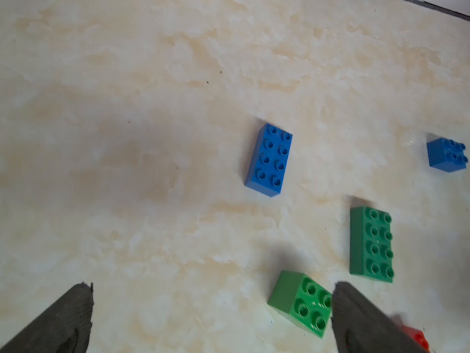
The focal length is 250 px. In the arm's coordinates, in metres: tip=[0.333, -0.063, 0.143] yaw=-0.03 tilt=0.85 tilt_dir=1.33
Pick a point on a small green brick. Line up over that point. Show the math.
Small green brick: pixel (301, 299)
Where the gripper would land: (172, 276)
Gap right in the image ≈ 0.096 m
Gap up in the image ≈ -0.014 m
Image right, in the arm's axes = (cos(yaw), sin(yaw)) = (cos(-0.03), sin(-0.03)) = (1.000, -0.030)
Image up, in the arm's axes = (-sin(yaw), cos(yaw)) = (0.030, 1.000)
Move = gap right * image right + gap up * image up = 0.096 * (1.000, -0.030) + (-0.014) * (0.030, 1.000) = (0.096, -0.017) m
Goal = tip + move = (0.333, -0.063) + (0.096, -0.017) = (0.429, -0.080) m
Distance to move = sqrt(0.096^2 + (-0.017)^2) = 0.097 m
Lined up before moving (within 0.02 m)? 0.097 >= 0.02, so no
